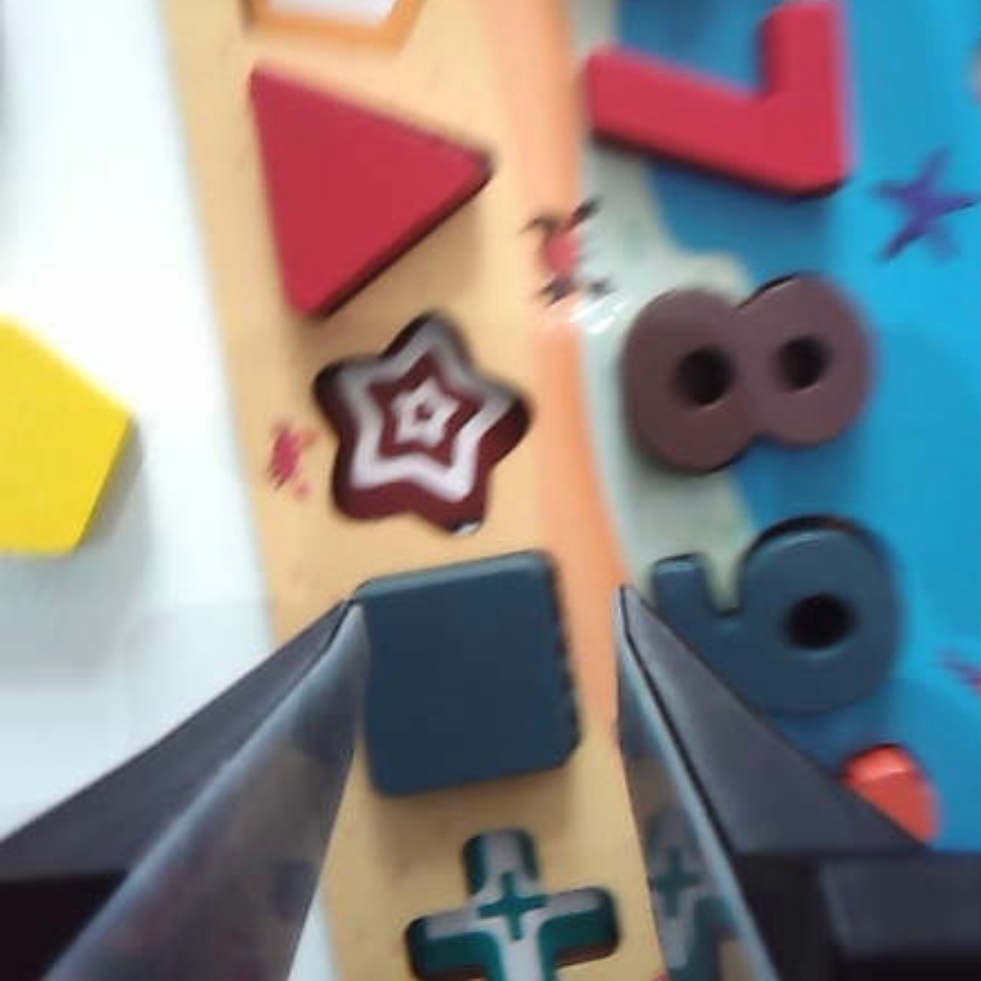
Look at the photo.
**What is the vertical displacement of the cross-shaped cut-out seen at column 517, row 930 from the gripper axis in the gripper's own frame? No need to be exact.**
I'd say 6 cm down.

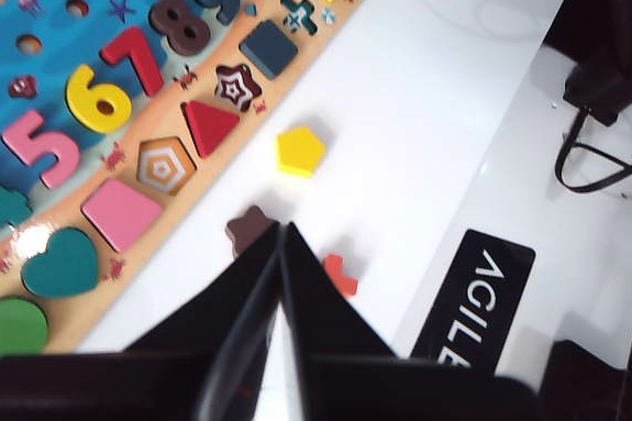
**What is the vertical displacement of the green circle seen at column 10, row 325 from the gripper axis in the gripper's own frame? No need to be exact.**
I'd say 10 cm down.

